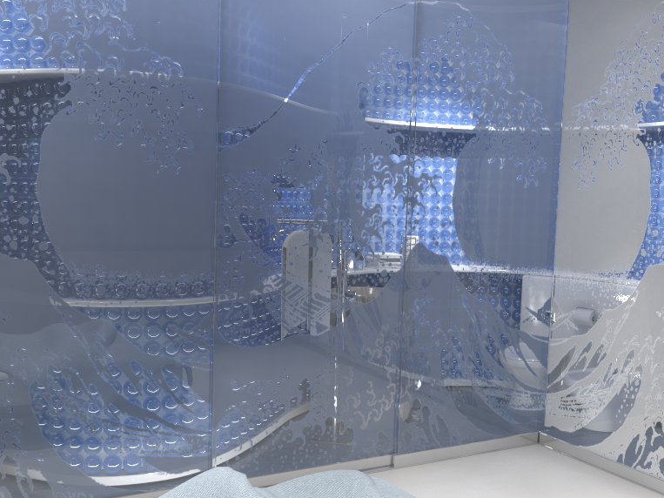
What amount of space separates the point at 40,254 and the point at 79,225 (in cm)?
20

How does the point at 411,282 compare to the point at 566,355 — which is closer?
the point at 411,282

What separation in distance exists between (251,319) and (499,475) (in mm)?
1591

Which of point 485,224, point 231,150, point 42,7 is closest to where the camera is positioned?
point 42,7

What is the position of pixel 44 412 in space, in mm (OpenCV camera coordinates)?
(-1227, 697, 3273)

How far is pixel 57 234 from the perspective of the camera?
3244 millimetres

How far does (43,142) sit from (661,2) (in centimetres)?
304

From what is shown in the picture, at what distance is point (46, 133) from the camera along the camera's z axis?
3195mm

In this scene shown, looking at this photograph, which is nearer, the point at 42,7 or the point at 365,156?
the point at 42,7

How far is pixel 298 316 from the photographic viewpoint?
150 inches

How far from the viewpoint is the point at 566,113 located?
4.45m

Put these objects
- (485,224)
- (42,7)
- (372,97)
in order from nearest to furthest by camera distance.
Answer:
(42,7), (372,97), (485,224)

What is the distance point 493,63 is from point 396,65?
626 millimetres

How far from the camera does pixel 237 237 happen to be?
11.9ft

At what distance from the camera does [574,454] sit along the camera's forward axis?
4.40 meters

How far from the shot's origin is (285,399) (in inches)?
150

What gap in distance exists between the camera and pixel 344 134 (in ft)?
12.7

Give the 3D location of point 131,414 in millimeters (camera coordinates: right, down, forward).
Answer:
(-903, 748, 3459)

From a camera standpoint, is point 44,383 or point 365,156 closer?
point 44,383

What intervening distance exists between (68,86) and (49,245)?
0.67m

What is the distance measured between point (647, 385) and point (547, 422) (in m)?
0.77

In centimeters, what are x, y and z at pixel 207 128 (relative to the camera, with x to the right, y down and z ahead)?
(-57, -55, 353)

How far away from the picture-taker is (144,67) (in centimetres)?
337
